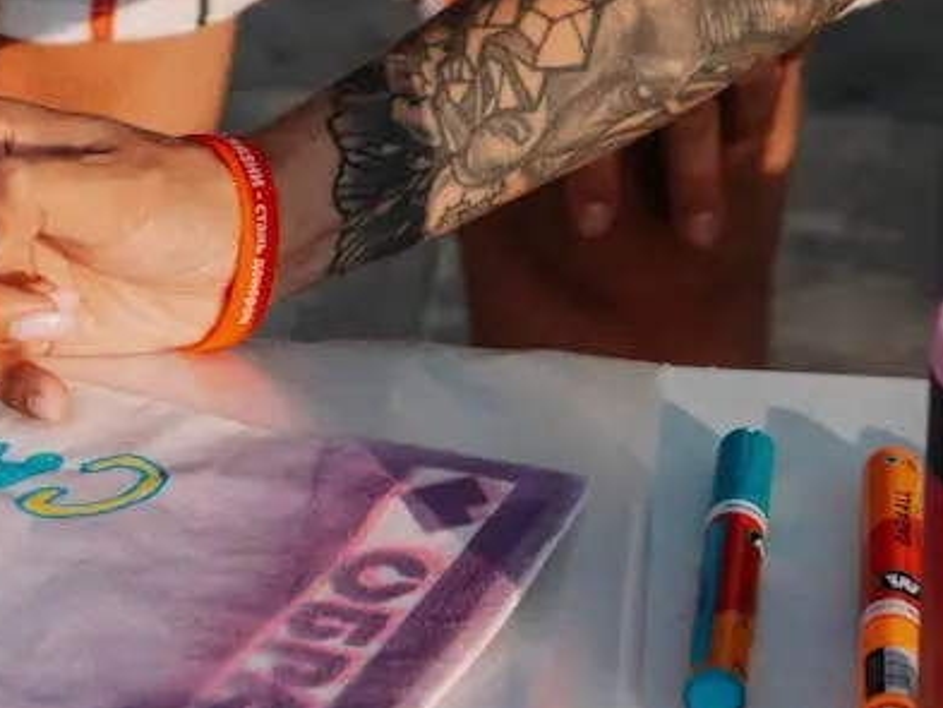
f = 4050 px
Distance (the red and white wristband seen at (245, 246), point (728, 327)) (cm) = 42.7
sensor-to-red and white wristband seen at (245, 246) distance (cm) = 118.7
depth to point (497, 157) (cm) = 123.3
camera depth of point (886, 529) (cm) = 104.9
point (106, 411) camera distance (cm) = 112.4
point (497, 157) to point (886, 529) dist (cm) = 22.3
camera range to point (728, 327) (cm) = 155.4
